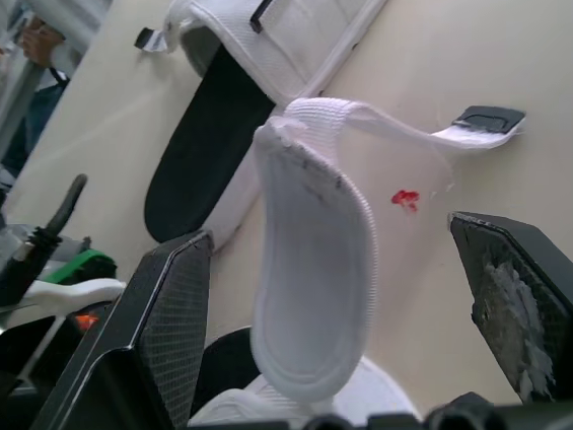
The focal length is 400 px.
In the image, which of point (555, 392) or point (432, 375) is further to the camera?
point (432, 375)

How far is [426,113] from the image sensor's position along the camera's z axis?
0.598 feet

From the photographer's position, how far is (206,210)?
234mm

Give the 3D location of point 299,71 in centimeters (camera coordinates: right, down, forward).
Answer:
(0.7, -7.9, 21.5)

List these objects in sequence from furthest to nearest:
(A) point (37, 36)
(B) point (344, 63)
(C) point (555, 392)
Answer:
(A) point (37, 36) > (B) point (344, 63) > (C) point (555, 392)

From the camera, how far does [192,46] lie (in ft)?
0.816

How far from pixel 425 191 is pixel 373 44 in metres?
0.099

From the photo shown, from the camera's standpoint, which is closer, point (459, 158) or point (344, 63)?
point (459, 158)

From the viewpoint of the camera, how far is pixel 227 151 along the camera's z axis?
234 mm

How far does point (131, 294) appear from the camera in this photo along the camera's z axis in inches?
2.75

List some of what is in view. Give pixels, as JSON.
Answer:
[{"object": "raised strap", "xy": [313, 288]}]

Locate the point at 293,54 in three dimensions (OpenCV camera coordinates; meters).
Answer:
(0.004, -0.086, 0.209)

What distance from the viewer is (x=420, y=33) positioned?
19.9 cm

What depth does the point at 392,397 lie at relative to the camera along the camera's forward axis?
5.76 inches

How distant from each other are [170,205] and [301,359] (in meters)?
0.166

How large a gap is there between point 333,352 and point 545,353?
0.193 ft

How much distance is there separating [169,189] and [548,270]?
0.765ft

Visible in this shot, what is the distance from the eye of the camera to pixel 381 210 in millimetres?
182
